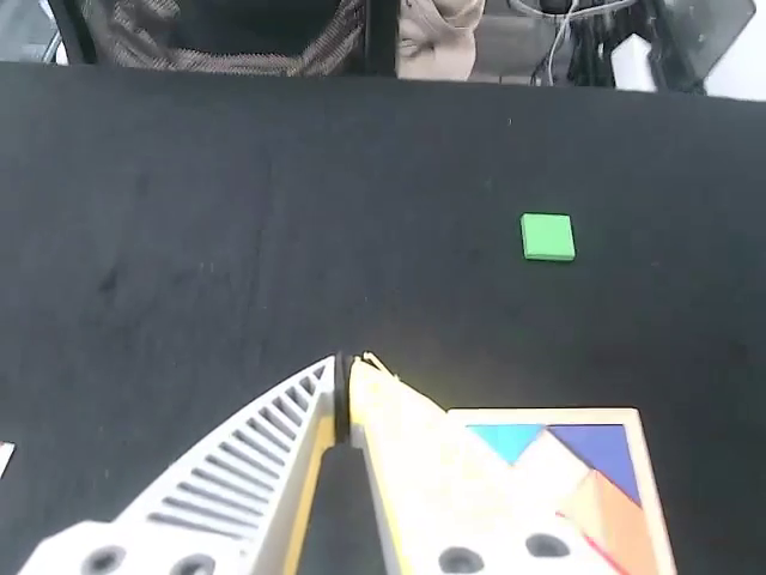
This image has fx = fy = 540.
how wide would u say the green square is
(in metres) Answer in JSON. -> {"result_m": 0.038}
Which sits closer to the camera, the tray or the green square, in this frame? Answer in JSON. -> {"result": "tray"}
